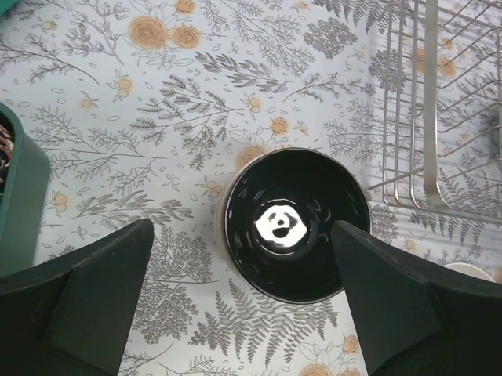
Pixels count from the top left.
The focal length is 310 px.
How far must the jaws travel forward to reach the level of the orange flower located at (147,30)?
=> Something like 26.1 centimeters.
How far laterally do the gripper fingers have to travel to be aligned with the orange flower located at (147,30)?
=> My estimate is 10.6 centimeters left.
